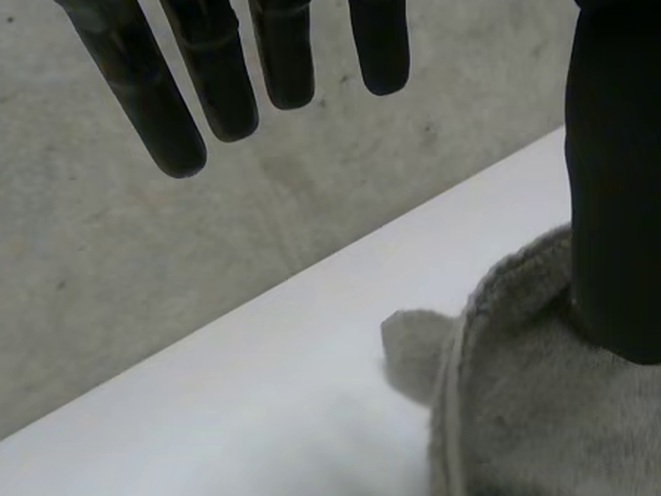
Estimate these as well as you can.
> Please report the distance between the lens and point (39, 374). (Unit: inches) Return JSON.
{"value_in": 21.5}
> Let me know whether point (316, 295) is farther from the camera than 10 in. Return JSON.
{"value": true}
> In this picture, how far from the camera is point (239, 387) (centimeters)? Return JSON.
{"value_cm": 43.3}
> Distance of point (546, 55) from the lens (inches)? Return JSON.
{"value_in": 29.3}
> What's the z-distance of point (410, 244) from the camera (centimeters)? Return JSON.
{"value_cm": 56.8}
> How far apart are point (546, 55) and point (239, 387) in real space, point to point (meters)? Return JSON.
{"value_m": 0.591}
